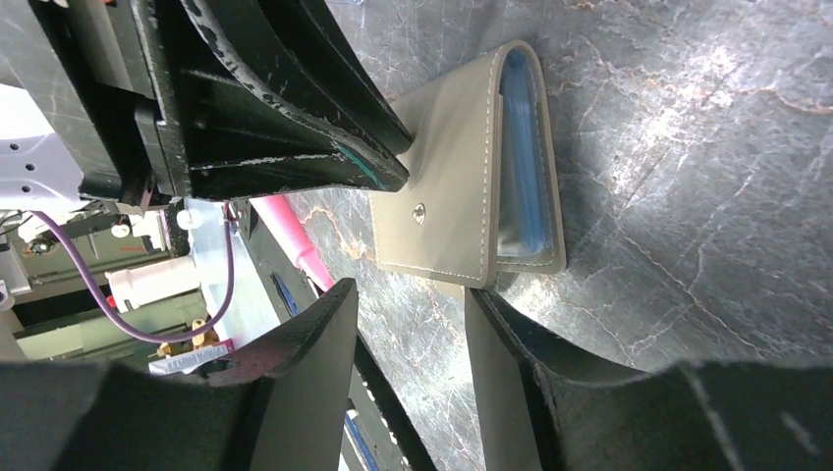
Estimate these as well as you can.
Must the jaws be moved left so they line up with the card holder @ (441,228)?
No.
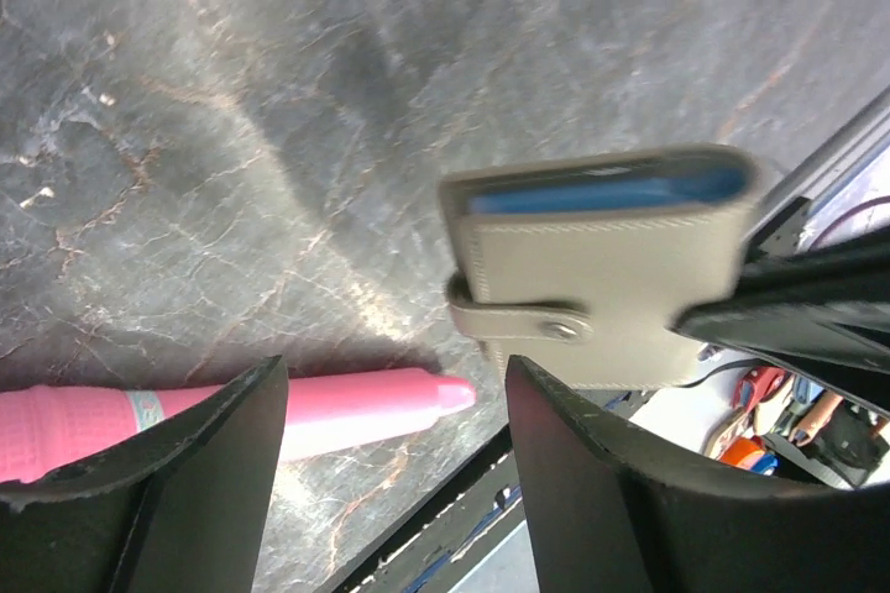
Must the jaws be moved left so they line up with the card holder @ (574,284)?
No.
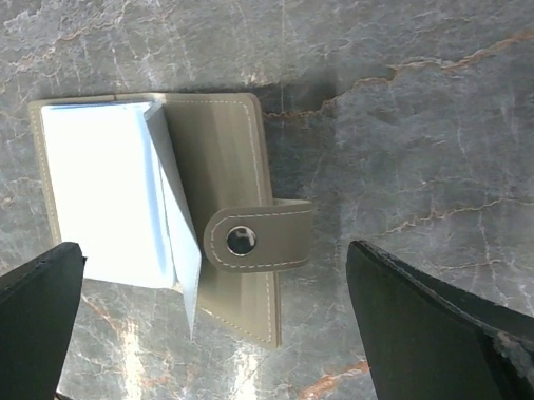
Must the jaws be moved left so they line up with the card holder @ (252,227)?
No.
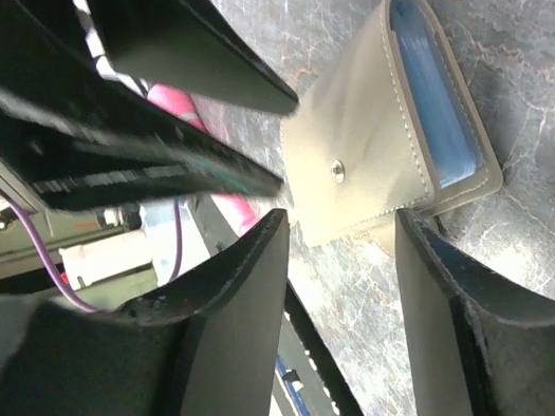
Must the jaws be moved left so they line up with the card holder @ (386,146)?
No.
